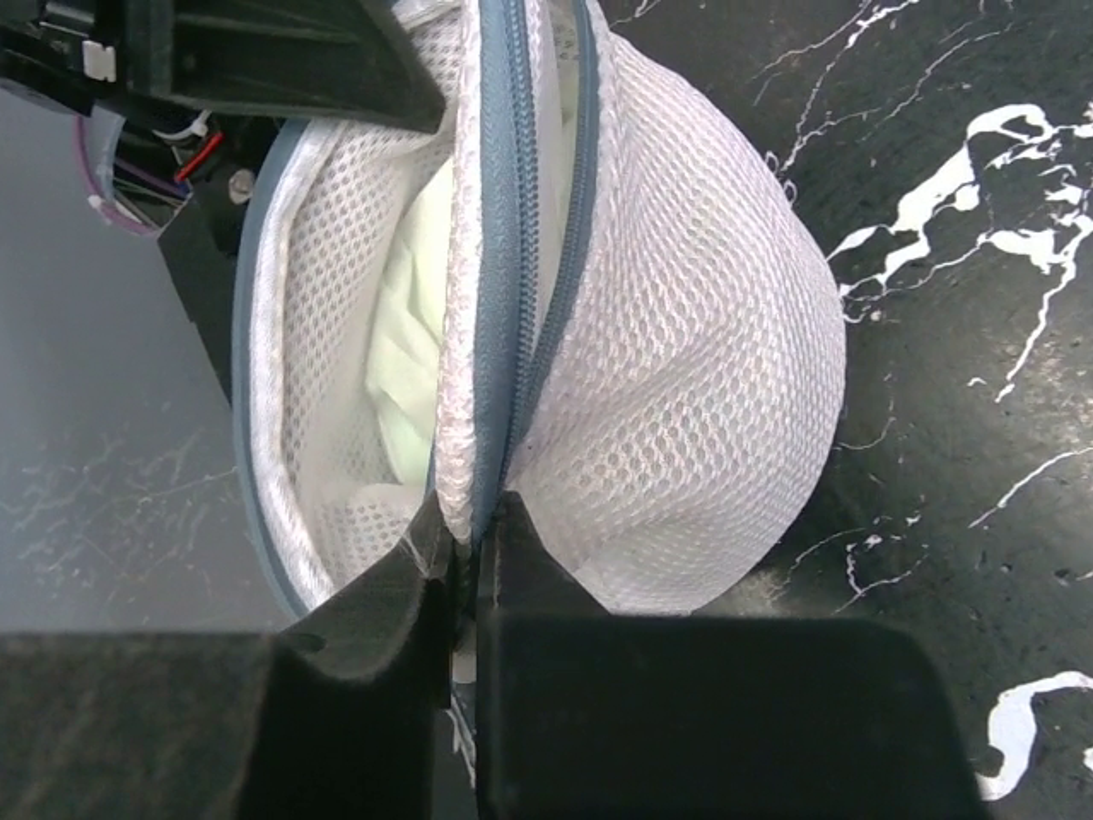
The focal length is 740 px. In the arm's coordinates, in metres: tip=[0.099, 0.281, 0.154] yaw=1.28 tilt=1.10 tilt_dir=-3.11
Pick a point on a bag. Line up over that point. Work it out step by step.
Bag: pixel (677, 359)
Where the gripper would land: (689, 508)
Gap right in the picture ≈ 0.039 m
Gap up in the picture ≈ 0.028 m
Picture right, in the arm's axes = (cos(yaw), sin(yaw)) = (cos(1.28), sin(1.28)) = (0.287, 0.958)
Picture up, in the arm's axes = (-sin(yaw), cos(yaw)) = (-0.958, 0.287)
Move = gap right * picture right + gap up * picture up = 0.039 * (0.287, 0.958) + 0.028 * (-0.958, 0.287) = (-0.016, 0.045) m
New position = tip + move = (0.099, 0.281) + (-0.016, 0.045) = (0.083, 0.326) m
Length of the move = sqrt((-0.016)^2 + 0.045^2) = 0.048 m
Lined up before the move (within 0.02 m)? 0.048 >= 0.02, so no
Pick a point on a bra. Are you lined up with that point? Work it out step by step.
Bra: pixel (405, 333)
Where the gripper would land: (689, 508)
Gap right in the picture ≈ -0.033 m
Gap up in the picture ≈ 0.043 m
Picture right, in the arm's axes = (cos(yaw), sin(yaw)) = (cos(1.28), sin(1.28)) = (0.287, 0.958)
Picture up, in the arm's axes = (-sin(yaw), cos(yaw)) = (-0.958, 0.287)
Move = gap right * picture right + gap up * picture up = -0.033 * (0.287, 0.958) + 0.043 * (-0.958, 0.287) = (-0.051, -0.019) m
New position = tip + move = (0.099, 0.281) + (-0.051, -0.019) = (0.048, 0.262) m
Length of the move = sqrt((-0.051)^2 + (-0.019)^2) = 0.054 m
Lined up (within 0.02 m)? 0.054 >= 0.02, so no
